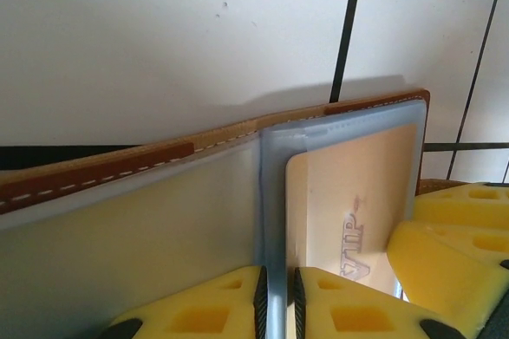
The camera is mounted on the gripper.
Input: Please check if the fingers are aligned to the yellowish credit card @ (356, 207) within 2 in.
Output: Yes.
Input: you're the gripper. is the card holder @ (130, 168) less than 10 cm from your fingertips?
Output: Yes.
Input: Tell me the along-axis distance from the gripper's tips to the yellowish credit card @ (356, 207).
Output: Something like 19 mm.
